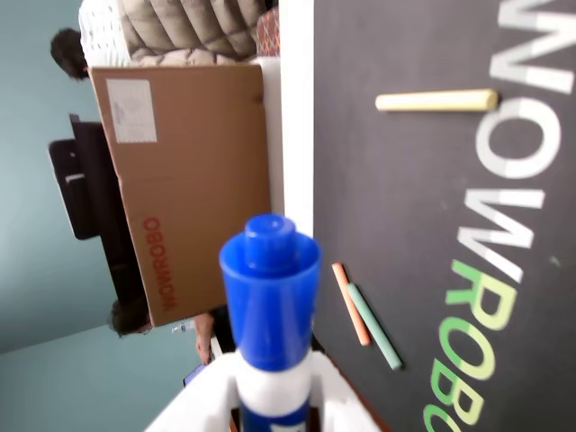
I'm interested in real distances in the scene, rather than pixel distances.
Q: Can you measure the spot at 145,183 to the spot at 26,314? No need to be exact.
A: They're about 274 centimeters apart.
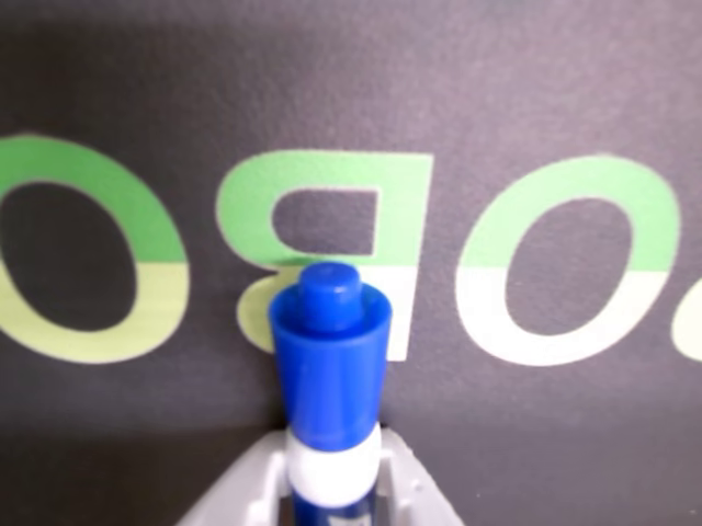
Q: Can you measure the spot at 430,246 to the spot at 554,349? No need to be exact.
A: They're about 3 centimeters apart.
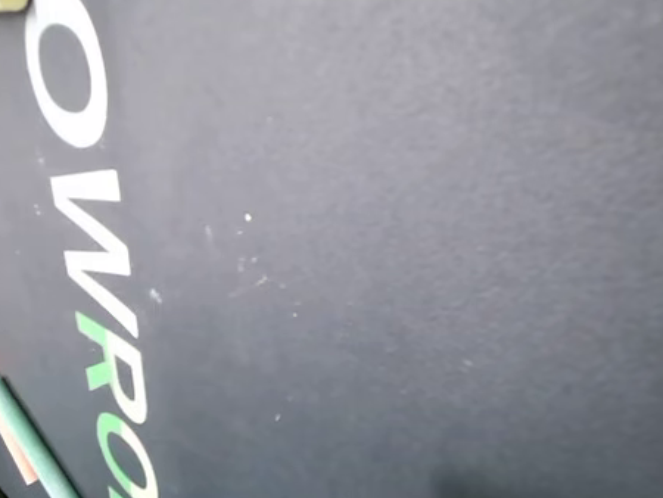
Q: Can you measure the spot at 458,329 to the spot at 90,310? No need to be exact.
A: They're about 13 centimeters apart.
